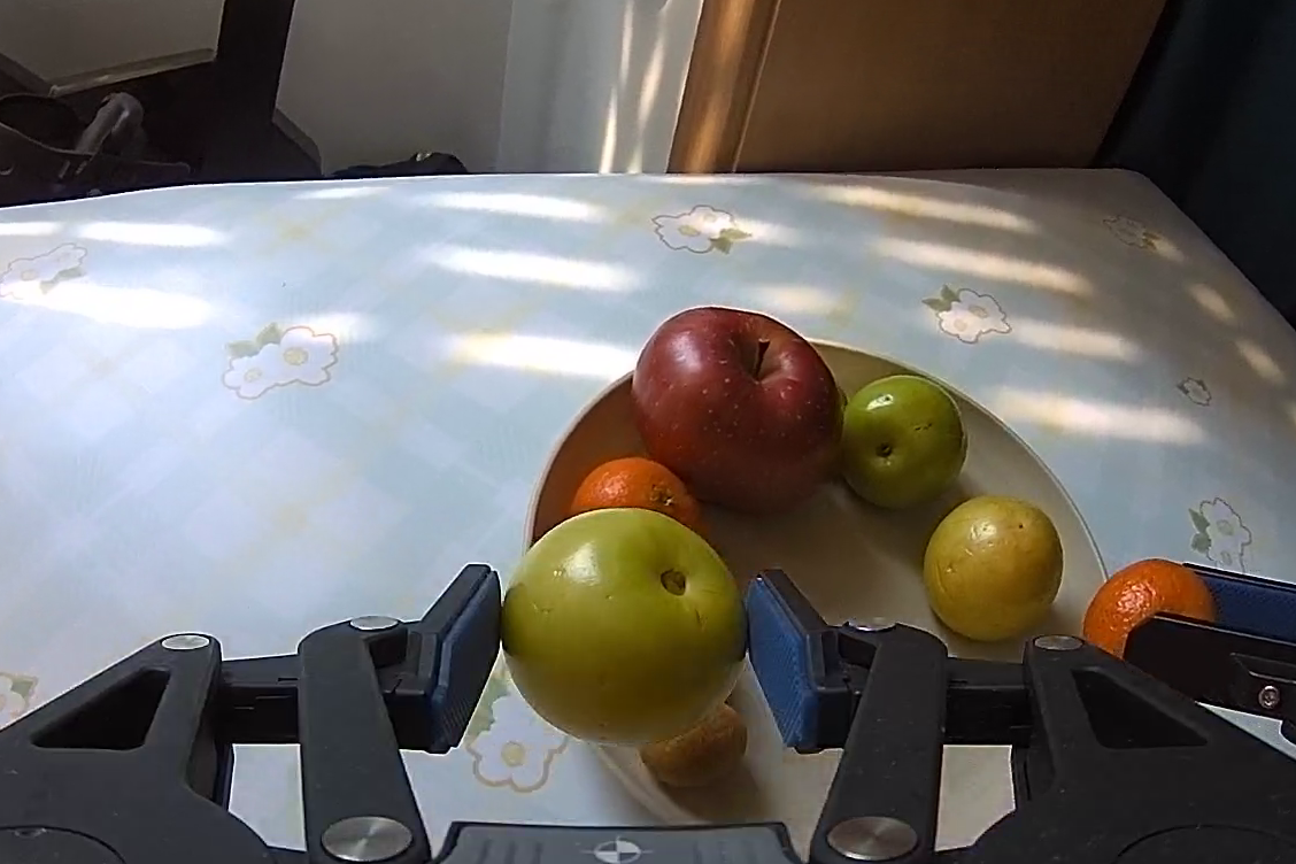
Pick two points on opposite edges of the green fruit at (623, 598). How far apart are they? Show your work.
True span ≈ 4.1 cm
Endpoints: (623, 509), (623, 743)
Span in pixels = 743 − 509 = 234 px
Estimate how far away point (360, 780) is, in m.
0.069
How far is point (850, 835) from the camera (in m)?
0.061
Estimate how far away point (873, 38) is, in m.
0.443
